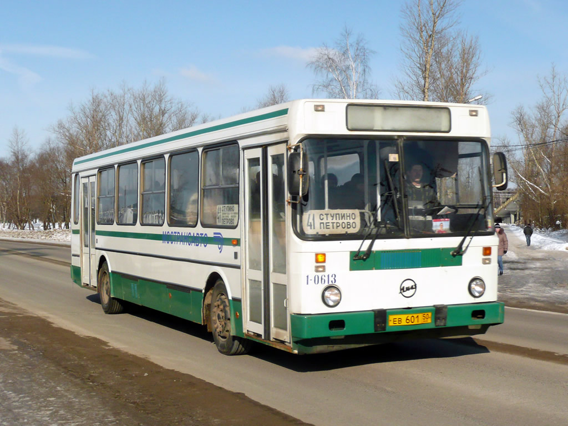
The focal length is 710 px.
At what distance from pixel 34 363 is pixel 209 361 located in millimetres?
2109

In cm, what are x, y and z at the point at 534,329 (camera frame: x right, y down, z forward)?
(379, 176, 1078)

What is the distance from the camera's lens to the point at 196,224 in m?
9.56

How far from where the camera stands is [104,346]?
9602mm

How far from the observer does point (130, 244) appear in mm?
11969

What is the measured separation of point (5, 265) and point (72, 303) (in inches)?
495

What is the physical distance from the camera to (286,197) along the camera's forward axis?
24.3 ft

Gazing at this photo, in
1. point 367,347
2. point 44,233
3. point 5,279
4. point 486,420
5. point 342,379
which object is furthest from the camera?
point 44,233

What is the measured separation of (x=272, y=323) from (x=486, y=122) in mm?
3320

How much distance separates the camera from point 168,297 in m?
10.4

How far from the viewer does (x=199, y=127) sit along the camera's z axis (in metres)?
9.62

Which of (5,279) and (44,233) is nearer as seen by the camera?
(5,279)

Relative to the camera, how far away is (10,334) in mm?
10750

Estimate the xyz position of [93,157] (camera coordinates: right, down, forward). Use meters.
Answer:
(-3.79, -1.11, 14.20)

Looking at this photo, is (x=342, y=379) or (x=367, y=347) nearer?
(x=342, y=379)

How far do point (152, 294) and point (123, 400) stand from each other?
445 cm

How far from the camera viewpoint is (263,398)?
6609 millimetres

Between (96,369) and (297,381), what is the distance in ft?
7.88

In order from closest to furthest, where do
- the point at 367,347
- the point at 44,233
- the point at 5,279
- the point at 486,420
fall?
the point at 486,420
the point at 367,347
the point at 5,279
the point at 44,233

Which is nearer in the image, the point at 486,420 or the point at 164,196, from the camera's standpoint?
the point at 486,420

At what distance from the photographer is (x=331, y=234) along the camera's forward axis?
7.23m

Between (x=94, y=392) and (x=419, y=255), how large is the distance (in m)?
3.58

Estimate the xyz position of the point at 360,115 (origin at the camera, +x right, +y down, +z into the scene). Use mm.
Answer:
(800, -1021, 7477)
